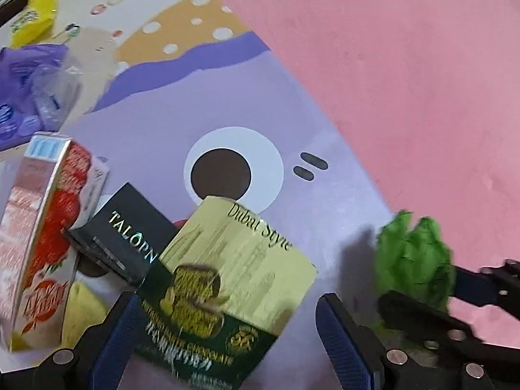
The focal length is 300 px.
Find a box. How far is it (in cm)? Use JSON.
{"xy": [228, 293], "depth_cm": 13.3}
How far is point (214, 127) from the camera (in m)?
0.205
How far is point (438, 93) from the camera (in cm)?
36.4
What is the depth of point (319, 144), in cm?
19.7
